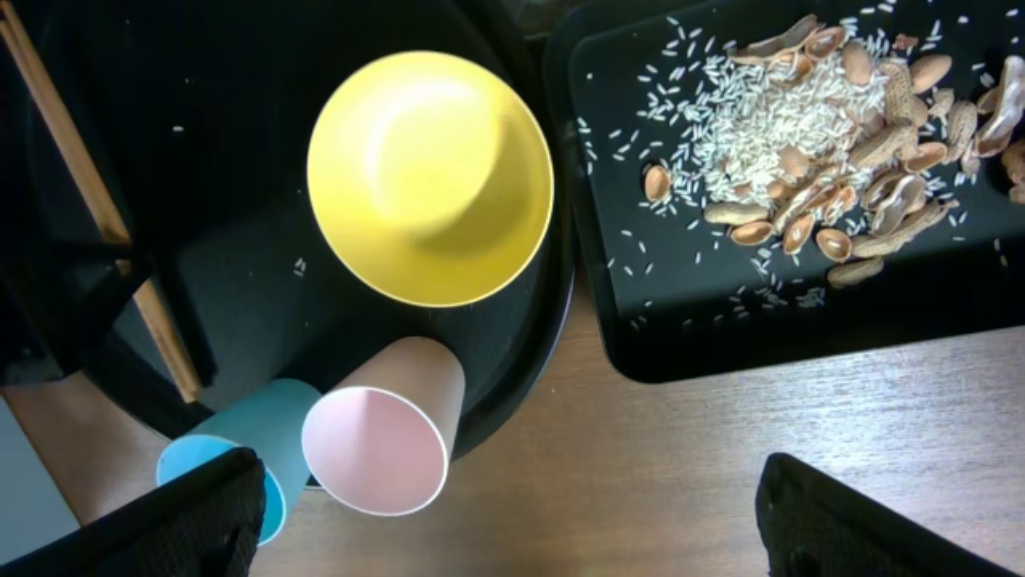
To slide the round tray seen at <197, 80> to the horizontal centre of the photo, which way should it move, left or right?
right
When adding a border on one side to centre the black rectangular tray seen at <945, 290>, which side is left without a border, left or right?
left
